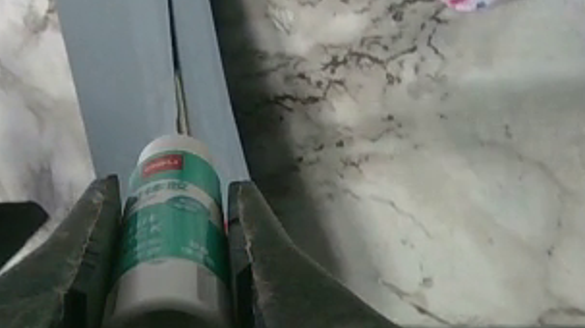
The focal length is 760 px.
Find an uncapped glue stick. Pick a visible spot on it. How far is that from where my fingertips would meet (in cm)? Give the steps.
Where the fingertips would meet: pixel (184, 197), depth ~ 14.9 cm
Uncapped glue stick: pixel (167, 276), depth ~ 10.5 cm
Forward = object depth - fingertip depth = 10.5 - 14.9 = -4.4 cm
Right of the fingertips ~ -0.1 cm
Down from the fingertips ~ 0.5 cm
Total distance = sqrt(forward**2 + right**2 + down**2) = sqrt((-4.4)**2 + (-0.1)**2 + 0.5**2) = 4.4 cm
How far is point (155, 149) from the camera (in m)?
0.159
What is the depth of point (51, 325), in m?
0.081
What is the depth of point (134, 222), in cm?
12.6
